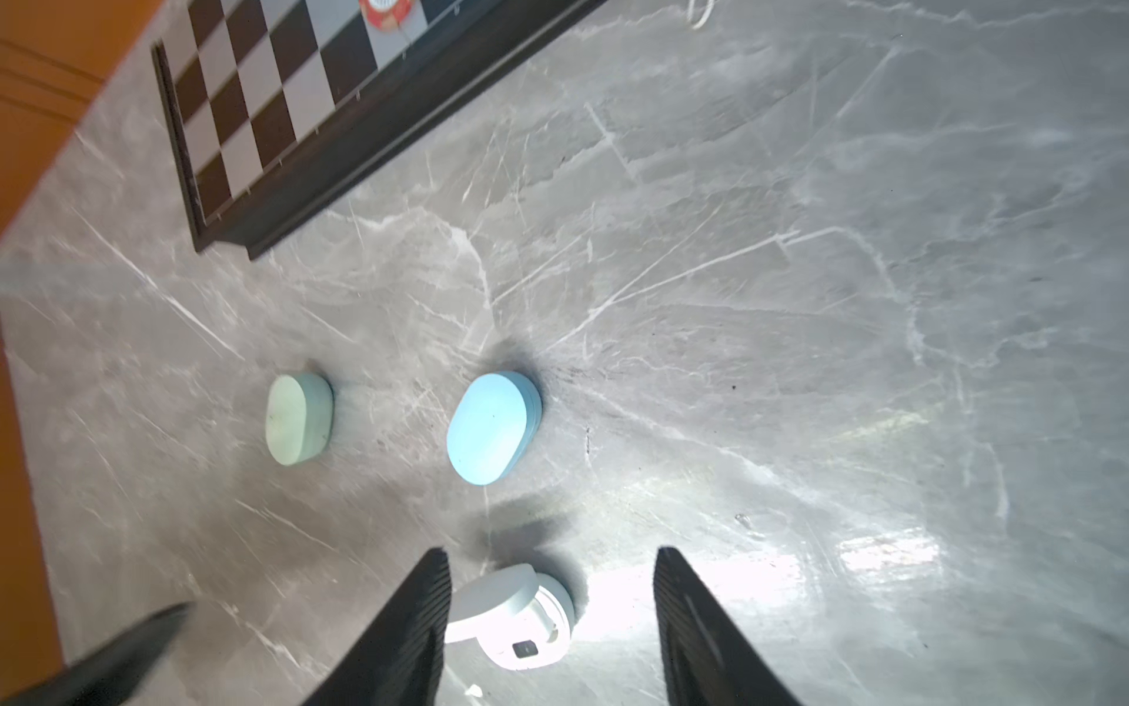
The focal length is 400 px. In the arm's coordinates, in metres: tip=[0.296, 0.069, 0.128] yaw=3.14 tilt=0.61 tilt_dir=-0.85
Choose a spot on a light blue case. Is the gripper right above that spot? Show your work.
Light blue case: pixel (495, 420)
Where the gripper would land: (643, 441)
Gap right in the picture ≈ -0.070 m
Gap up in the picture ≈ 0.010 m
Picture right, in the arm's axes = (cos(yaw), sin(yaw)) = (cos(3.14), sin(3.14)) = (-1.000, 0.002)
Picture up, in the arm's axes = (-sin(yaw), cos(yaw)) = (-0.002, -1.000)
Move = gap right × picture right + gap up × picture up = -0.070 × (-1.000, 0.002) + 0.010 × (-0.002, -1.000) = (0.070, -0.010) m
Goal = tip + move = (0.296, 0.069) + (0.070, -0.010) = (0.366, 0.059) m
Distance to move = √(0.070² + (-0.010)²) = 0.071 m
Lined up (within 0.02 m)? 0.071 ≥ 0.02, so no
